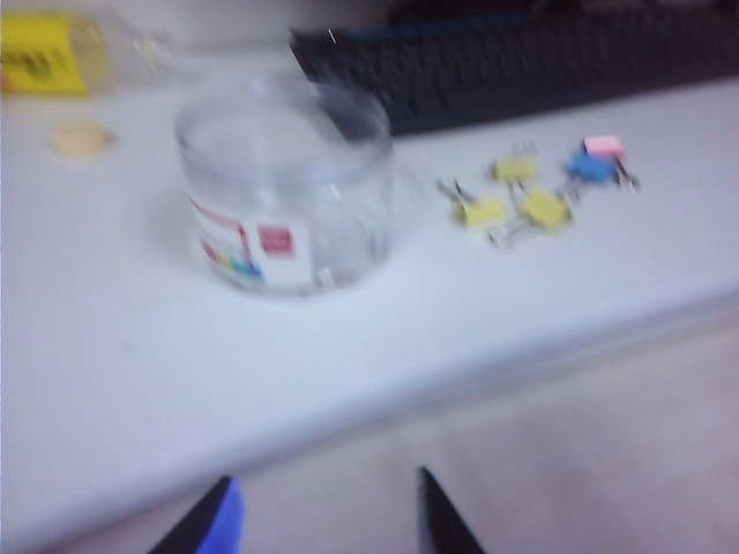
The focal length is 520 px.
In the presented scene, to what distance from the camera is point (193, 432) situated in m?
0.19

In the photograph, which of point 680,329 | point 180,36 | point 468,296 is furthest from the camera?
point 180,36

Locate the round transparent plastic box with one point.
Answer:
[286,191]

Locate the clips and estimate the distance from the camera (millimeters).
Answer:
[543, 209], 298 millimeters

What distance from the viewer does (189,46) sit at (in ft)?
1.71

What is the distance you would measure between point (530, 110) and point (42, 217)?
0.34m

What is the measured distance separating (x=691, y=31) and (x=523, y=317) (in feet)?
1.39

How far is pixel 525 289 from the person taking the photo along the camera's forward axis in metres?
0.26

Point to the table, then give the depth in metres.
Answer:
(140, 382), 0.209 metres

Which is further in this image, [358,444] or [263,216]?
[358,444]

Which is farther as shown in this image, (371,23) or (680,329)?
(371,23)

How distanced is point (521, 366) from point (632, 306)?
0.195ft

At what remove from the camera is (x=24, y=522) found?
169 mm

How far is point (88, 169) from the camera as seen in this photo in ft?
1.10

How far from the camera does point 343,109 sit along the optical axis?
27.0 centimetres

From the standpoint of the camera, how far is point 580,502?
23.4 cm

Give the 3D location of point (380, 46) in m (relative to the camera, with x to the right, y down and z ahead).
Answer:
(0.001, -0.191, 0.434)

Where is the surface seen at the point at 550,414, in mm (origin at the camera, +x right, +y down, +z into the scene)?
(87, 70, 269)

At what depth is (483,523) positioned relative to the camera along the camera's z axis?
227 mm

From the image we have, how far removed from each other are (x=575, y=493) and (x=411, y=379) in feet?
0.31
